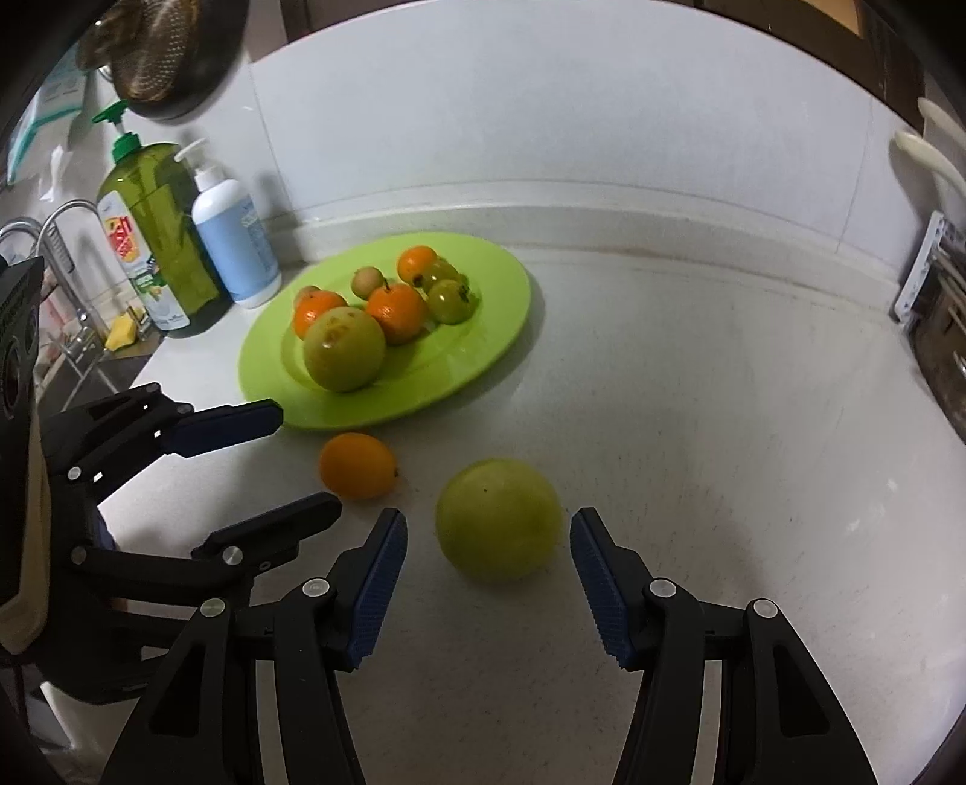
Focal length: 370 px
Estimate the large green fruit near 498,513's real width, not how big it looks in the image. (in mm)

~47 millimetres

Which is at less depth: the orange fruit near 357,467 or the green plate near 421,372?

the orange fruit

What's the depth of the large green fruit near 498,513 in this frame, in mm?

~124 millimetres

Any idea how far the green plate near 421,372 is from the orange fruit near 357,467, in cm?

~7.5 centimetres

